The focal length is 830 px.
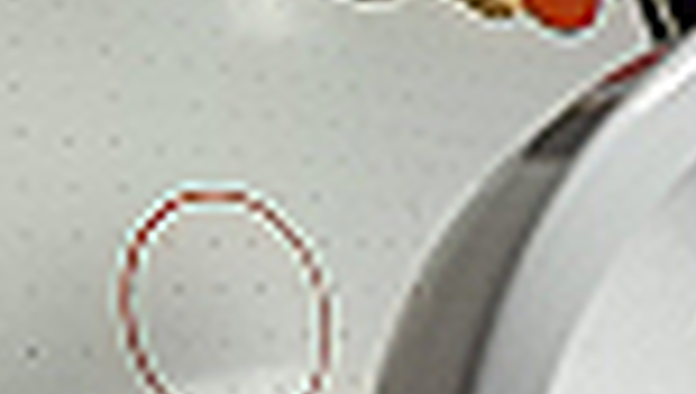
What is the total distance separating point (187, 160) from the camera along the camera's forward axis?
449 mm

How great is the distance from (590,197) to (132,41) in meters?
0.383

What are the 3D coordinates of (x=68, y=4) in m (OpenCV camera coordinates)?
(-0.152, -0.105, 0.430)

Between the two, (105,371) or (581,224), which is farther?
(105,371)

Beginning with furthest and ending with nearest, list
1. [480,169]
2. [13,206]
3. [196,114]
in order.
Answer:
[480,169], [196,114], [13,206]

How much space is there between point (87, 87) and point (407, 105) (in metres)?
0.249

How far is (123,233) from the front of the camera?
409mm

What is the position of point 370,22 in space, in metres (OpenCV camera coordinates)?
(0.016, -0.126, 0.601)

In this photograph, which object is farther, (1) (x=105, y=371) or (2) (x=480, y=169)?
(2) (x=480, y=169)

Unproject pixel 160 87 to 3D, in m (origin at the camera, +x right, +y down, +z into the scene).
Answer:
(-0.105, -0.061, 0.454)

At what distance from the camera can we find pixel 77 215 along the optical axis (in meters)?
0.396

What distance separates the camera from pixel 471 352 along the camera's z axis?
0.110 m

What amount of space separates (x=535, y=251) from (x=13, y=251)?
314mm

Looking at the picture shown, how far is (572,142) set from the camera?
117mm

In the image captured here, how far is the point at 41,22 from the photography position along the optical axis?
41.5cm

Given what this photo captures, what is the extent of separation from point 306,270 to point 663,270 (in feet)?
1.076

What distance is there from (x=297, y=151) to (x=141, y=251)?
0.132 metres

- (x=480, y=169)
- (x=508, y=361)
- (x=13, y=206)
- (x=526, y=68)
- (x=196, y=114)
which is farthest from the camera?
(x=526, y=68)

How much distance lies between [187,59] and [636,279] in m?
0.357

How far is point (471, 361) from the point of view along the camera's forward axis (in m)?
0.110

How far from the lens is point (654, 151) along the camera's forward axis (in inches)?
4.48

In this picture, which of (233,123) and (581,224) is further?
(233,123)

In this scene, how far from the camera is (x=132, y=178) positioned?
42.3 centimetres
